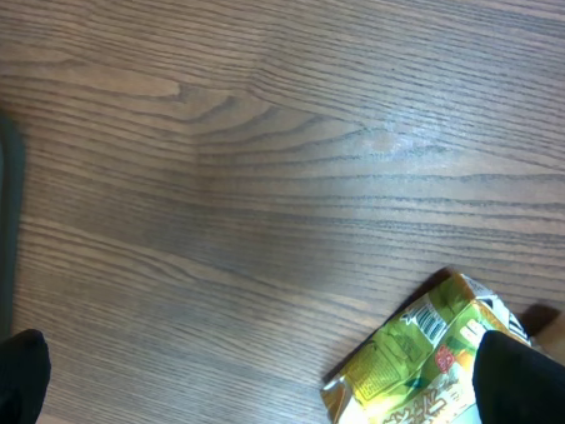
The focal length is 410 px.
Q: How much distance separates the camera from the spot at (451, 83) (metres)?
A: About 0.280 metres.
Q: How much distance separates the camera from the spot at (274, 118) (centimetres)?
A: Around 28.6 centimetres.
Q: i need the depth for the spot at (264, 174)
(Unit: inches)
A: Close to 11.5 inches.
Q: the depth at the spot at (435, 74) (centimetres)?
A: Depth: 28.0 centimetres.
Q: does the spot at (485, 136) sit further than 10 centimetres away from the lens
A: Yes.
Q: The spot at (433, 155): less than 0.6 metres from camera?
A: Yes.
